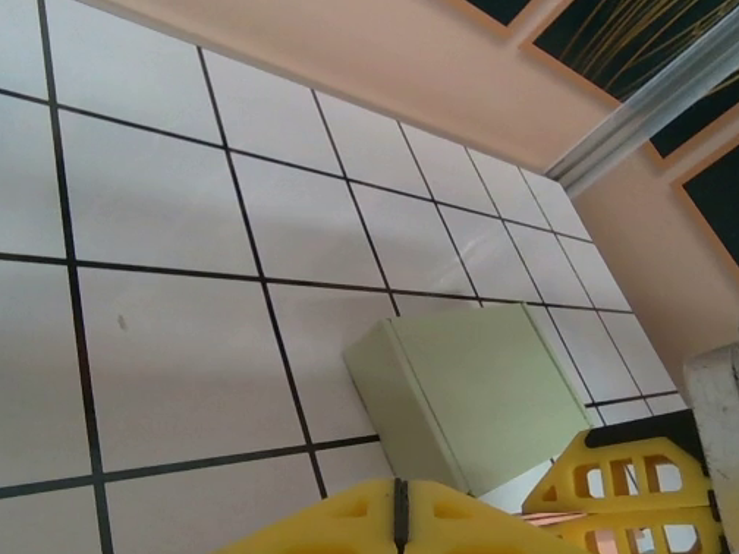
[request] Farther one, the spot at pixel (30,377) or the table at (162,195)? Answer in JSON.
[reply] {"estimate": "table at (162,195)"}
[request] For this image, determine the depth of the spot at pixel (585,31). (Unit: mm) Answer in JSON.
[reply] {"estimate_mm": 593}
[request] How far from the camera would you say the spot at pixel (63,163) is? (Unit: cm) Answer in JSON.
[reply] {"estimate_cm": 29.5}
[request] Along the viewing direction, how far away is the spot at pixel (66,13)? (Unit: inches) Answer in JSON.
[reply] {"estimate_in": 14.1}
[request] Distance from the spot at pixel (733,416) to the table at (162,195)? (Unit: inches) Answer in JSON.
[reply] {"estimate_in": 11.6}
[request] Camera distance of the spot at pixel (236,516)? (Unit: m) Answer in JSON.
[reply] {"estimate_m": 0.246}
